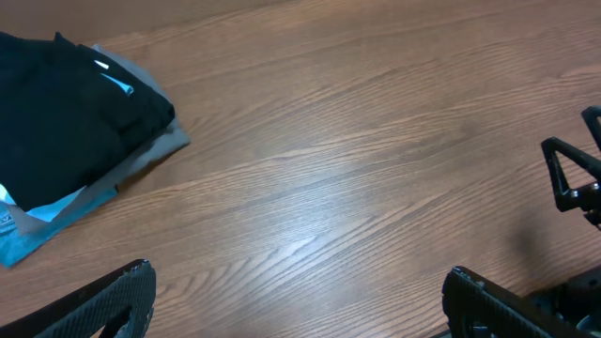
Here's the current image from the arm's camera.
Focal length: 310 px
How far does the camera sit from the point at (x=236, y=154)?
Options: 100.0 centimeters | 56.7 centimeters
56.7 centimeters
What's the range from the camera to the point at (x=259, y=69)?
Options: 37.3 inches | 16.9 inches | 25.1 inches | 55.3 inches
25.1 inches
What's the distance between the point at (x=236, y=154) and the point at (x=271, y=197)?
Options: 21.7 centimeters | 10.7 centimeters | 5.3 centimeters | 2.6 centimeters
10.7 centimeters
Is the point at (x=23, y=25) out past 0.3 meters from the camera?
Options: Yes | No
Yes
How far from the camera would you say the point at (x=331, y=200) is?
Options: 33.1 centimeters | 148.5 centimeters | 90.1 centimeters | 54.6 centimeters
54.6 centimeters
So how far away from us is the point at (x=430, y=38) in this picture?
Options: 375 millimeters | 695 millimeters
695 millimeters
